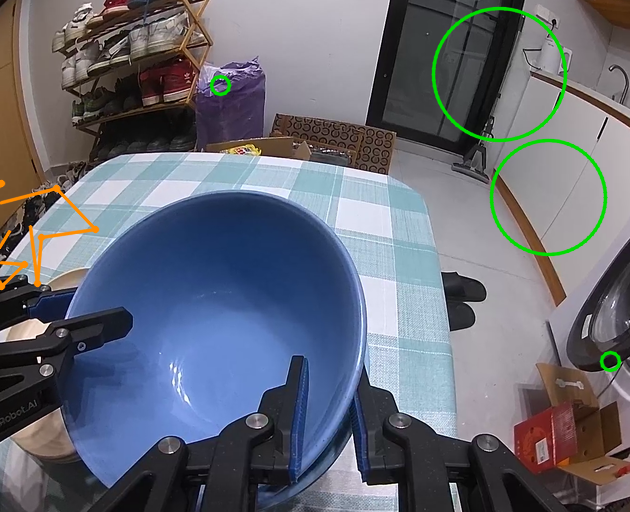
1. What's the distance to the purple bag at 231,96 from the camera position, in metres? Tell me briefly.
I'd estimate 0.802 metres.
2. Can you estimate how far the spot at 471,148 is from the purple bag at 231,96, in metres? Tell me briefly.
Just about 1.500 metres.
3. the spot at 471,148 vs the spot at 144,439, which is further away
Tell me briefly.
The spot at 471,148 sits farther back.
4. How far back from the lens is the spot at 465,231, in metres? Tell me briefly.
Maybe 1.196 metres.
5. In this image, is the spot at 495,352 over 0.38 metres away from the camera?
Yes
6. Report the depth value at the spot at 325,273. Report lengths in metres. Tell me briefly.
I'd say 0.147 metres.
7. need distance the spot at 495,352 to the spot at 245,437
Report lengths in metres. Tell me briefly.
Best guess: 0.941 metres.
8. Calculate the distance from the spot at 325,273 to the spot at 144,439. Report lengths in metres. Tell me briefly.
Estimated: 0.144 metres.
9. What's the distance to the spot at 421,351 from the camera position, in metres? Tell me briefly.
Depth: 0.253 metres.
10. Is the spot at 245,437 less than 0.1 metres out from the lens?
Yes
